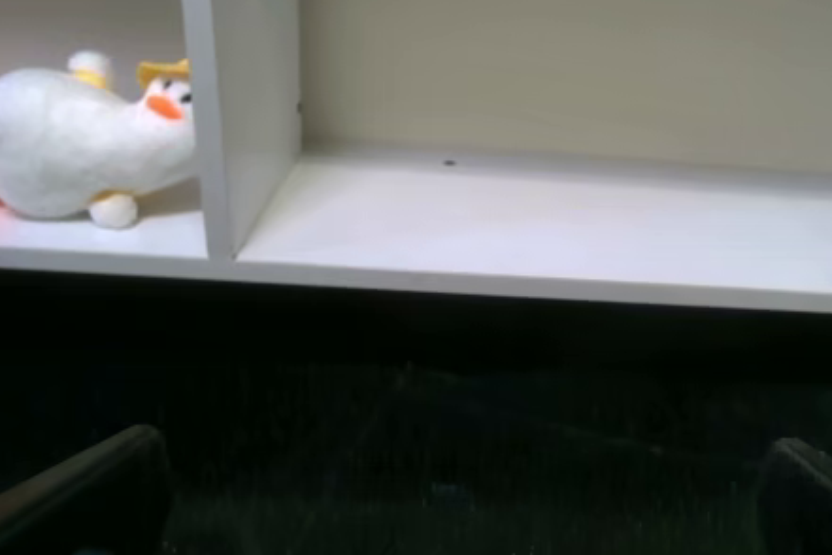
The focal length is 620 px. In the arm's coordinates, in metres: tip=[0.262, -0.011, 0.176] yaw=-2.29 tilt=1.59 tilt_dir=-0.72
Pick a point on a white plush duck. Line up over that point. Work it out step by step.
White plush duck: pixel (74, 142)
Where the gripper would land: below the image
Error right in the image ≈ -0.202 m
Error up in the image ≈ 0.226 m
Image right, in the arm's axes = (cos(yaw), sin(yaw)) = (cos(-2.29), sin(-2.29)) = (-0.659, -0.752)
Image up, in the arm's axes = (-sin(yaw), cos(yaw)) = (0.752, -0.659)
Move = error right × image right + error up × image up = -0.202 × (-0.659, -0.752) + 0.226 × (0.752, -0.659) = (0.303, 0.003) m
New position = tip + move = (0.262, -0.011) + (0.303, 0.003) = (0.565, -0.008) m
Length of the move = √(0.303² + 0.003²) = 0.303 m
Lined up before moving (within 0.02 m)? 0.303 ≥ 0.02, so no
